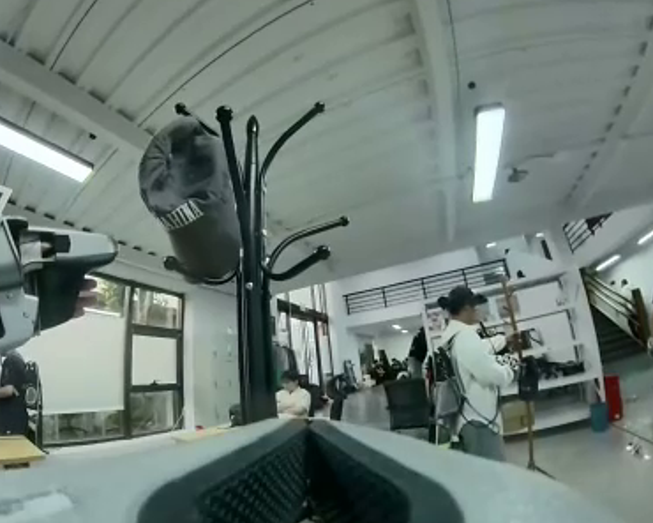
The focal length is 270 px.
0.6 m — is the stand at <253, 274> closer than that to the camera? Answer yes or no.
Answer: yes
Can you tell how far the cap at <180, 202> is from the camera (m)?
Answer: around 0.33 m
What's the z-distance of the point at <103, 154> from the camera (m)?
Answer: around 1.64 m
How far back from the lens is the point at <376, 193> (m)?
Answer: around 2.71 m
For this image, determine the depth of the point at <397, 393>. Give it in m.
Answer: around 2.67 m
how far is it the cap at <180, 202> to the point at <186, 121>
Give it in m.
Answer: around 0.15 m
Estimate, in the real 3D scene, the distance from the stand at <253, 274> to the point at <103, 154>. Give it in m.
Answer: around 2.21 m
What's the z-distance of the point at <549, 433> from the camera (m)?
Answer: around 2.06 m
